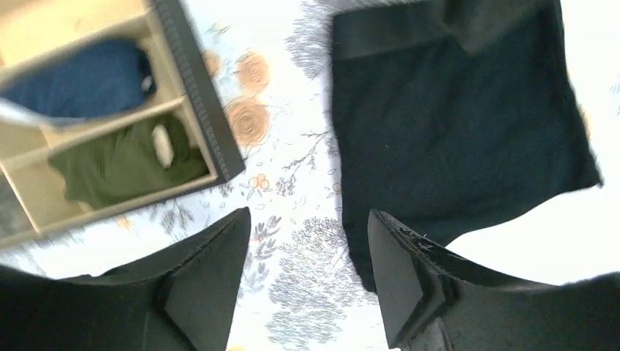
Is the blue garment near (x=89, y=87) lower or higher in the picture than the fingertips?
Higher
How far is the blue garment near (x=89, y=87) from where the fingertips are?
Approximately 18.5 centimetres
